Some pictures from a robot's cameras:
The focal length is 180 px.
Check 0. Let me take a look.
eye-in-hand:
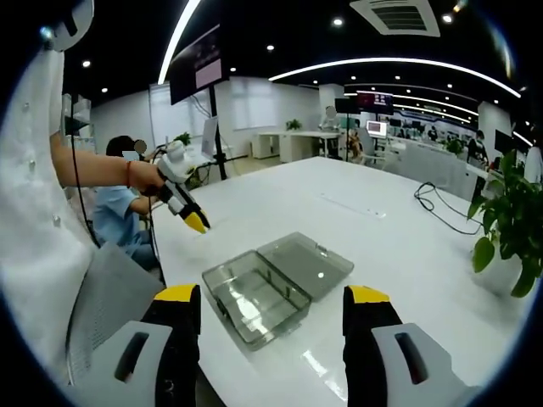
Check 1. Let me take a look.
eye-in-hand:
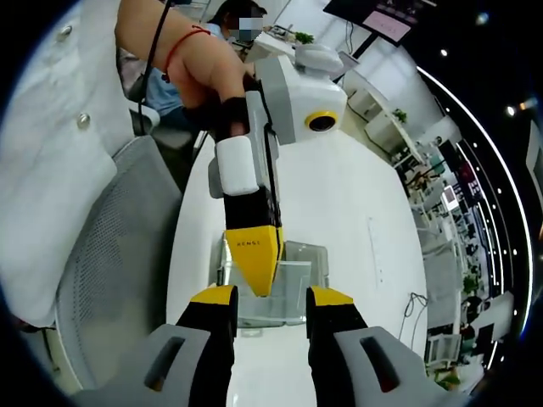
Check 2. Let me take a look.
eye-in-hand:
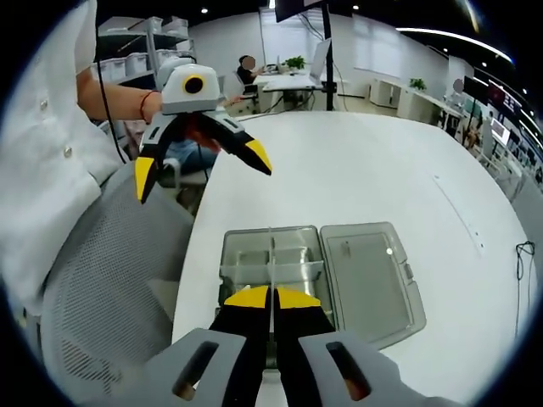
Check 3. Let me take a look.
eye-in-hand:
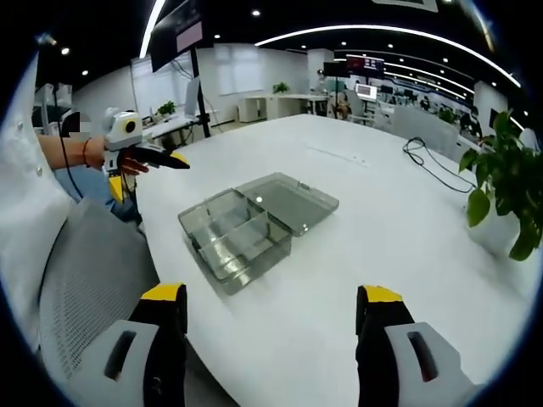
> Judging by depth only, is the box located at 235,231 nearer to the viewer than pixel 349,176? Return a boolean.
True
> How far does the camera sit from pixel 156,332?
Around 2.9 inches
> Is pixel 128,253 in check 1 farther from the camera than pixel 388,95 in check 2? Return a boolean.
False
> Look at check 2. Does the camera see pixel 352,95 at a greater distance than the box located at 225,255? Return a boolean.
True
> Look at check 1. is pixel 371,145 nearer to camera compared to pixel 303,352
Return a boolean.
False
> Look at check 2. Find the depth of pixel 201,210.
Around 12.4 inches
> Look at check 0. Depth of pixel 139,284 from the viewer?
Around 9.3 inches
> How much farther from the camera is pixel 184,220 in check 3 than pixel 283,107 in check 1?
6.4 inches
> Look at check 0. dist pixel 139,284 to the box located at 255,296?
Around 8.5 inches
